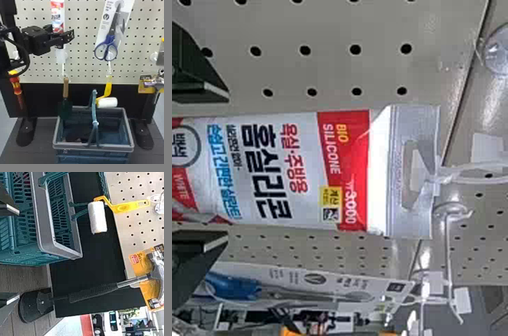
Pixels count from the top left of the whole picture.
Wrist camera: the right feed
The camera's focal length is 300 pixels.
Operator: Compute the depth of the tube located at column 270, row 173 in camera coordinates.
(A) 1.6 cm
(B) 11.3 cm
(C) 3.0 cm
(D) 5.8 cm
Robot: B
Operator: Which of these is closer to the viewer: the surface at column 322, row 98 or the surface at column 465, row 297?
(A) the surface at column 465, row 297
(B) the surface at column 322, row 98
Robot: B
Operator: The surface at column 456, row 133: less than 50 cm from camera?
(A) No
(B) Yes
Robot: B
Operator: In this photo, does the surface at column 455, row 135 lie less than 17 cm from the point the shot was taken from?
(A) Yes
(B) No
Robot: B
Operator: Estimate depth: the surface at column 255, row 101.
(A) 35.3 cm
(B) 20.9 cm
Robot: B
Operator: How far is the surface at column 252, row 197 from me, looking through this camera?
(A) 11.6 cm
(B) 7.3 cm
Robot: A
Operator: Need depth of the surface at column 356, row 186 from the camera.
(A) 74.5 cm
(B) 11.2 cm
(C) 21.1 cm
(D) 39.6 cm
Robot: B
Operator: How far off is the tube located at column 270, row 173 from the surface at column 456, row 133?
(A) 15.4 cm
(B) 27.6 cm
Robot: A
